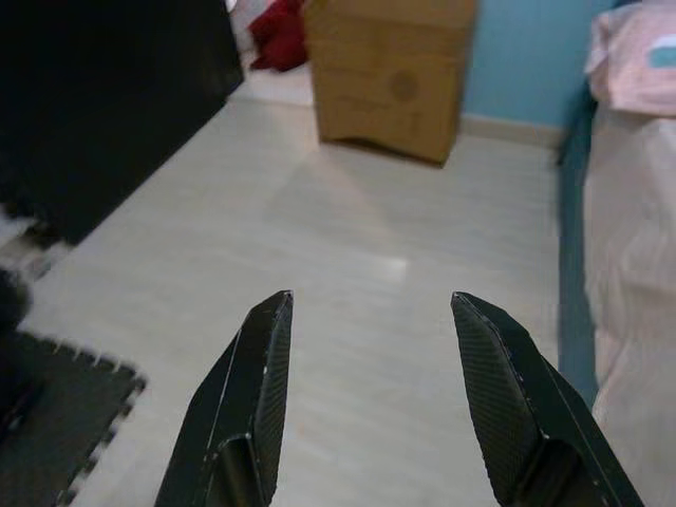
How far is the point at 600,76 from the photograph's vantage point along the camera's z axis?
78.9cm

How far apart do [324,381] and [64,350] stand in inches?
21.28

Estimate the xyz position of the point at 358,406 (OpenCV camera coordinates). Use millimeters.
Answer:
(41, 265, 785)

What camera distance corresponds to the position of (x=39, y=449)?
2.561 ft

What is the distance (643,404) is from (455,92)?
799 mm

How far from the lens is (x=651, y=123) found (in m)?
0.659

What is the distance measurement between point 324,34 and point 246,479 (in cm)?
113.6

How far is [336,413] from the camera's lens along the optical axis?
775mm

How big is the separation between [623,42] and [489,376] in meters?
0.858

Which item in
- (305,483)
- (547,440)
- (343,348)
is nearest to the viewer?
(547,440)

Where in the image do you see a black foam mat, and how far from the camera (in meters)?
[53, 424], 0.807 meters

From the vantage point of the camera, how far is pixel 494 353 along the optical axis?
0.278 feet

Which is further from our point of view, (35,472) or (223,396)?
(35,472)

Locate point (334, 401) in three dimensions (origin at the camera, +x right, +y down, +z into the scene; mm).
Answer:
(-2, 258, 789)

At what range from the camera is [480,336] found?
92 mm

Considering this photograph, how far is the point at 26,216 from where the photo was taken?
40.34 inches

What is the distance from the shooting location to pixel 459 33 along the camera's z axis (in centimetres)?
90.9
